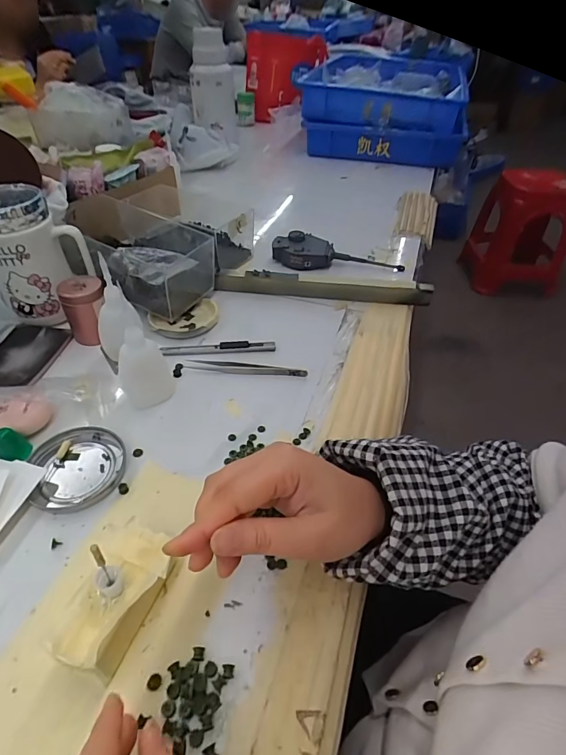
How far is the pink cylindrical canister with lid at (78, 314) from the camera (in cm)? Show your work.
Edge pixels: (82, 275), (82, 345)
Actual size parallel to the image plane ≈ 7.6 cm
Size in the image = 345 − 275 = 70 px
Focal length ≈ 420 px
Distance from the camera = focal length × actual size / size in the image = 420 × 7.6 / 70 = 45.6 cm
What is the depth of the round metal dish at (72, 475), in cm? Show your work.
Edge pixels: (29, 459), (126, 459)
Actual size parallel to the image plane ≈ 8.0 cm
Size in the image = 126 − 29 = 97 px
Distance from the camera = focal length × actual size / size in the image = 420 × 8.0 / 97 = 34.6 cm
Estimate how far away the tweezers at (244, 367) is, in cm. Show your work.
Edge pixels: (181, 364), (307, 372)
Actual size parallel to the image plane ≈ 13.3 cm
Size in the image = √((307 − 181)² + (372 − 364)²) = 126 px
Distance from the camera = focal length × actual size / size in the image = 420 × 13.3 / 126 = 44.3 cm
